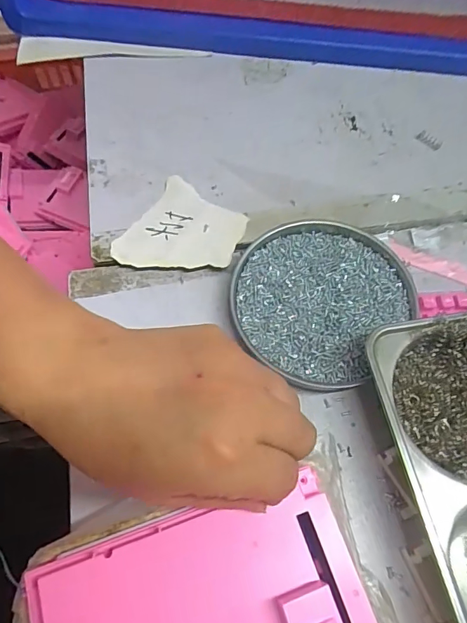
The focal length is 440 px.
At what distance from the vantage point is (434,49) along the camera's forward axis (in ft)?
1.553

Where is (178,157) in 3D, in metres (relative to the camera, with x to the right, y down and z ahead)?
(-0.051, -0.143, 0.414)

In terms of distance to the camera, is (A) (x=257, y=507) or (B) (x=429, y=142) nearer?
(A) (x=257, y=507)

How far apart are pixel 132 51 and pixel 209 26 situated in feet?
0.286

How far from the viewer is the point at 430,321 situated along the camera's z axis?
11.92 inches

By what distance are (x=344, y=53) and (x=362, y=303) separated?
11.90 inches

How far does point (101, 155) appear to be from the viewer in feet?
1.354

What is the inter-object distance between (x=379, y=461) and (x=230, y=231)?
0.692ft

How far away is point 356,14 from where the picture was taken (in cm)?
48.0

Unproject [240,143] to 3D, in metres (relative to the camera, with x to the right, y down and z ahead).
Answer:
(0.006, -0.160, 0.423)

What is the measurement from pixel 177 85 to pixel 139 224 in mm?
182

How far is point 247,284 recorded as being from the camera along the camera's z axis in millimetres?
342

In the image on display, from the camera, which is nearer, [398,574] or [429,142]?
[398,574]

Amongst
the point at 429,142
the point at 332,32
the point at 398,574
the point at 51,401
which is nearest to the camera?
the point at 51,401

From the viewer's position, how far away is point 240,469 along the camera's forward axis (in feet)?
0.568

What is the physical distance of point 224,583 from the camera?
22.0 cm

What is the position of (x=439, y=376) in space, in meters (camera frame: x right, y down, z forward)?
(0.134, 0.042, 0.289)

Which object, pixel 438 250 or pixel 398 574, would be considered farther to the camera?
pixel 438 250

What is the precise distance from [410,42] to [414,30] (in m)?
0.014

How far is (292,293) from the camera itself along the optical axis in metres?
0.350

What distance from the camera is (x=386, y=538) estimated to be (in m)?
0.283

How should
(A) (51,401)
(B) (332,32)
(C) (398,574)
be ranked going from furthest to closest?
(B) (332,32), (C) (398,574), (A) (51,401)

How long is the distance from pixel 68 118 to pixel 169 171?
708 mm
